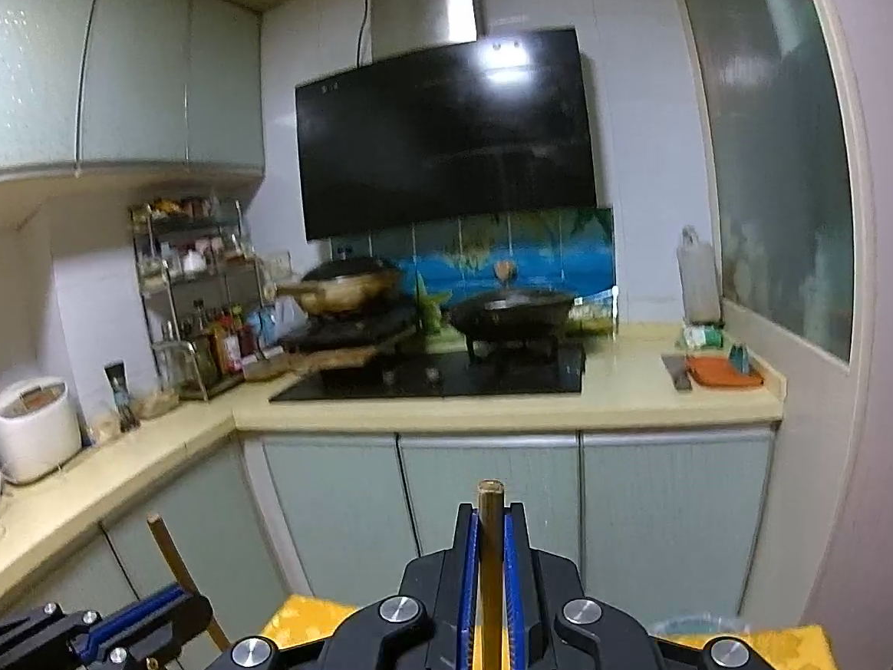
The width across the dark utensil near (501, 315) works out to 11.1 cm.
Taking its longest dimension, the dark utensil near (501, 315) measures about 26.7 cm.
